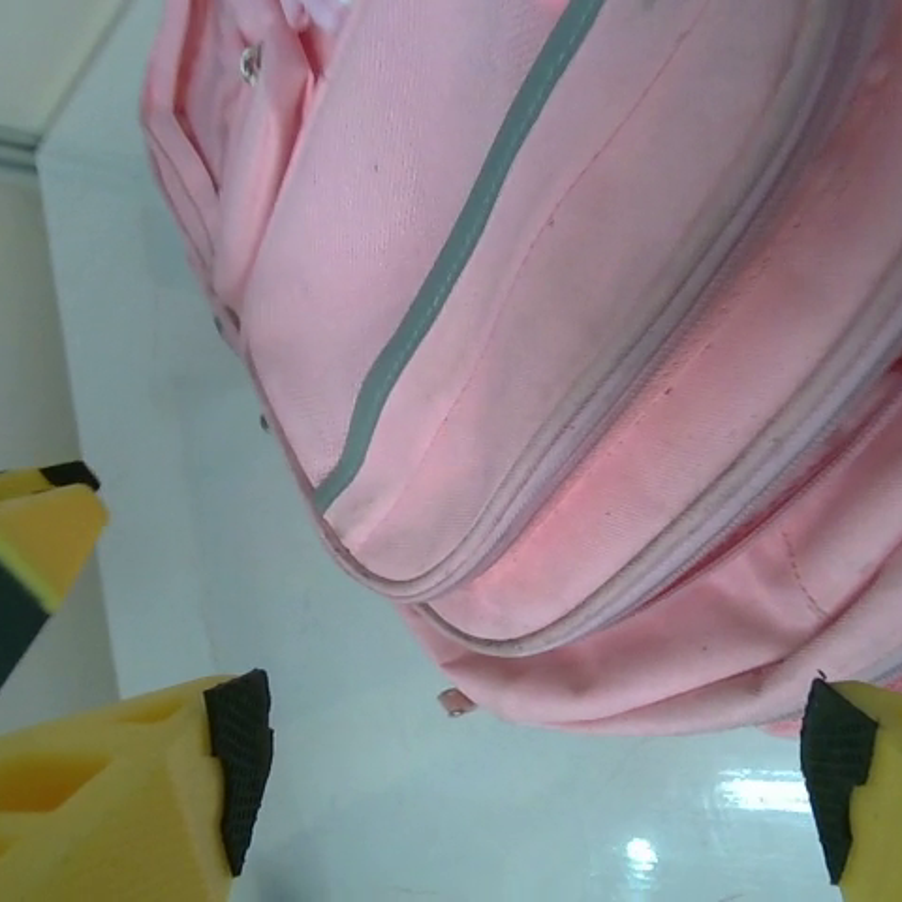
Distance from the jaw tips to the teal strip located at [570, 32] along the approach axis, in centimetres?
10.5 cm along the approach axis.
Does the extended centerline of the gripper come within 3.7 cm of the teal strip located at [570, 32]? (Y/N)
N.
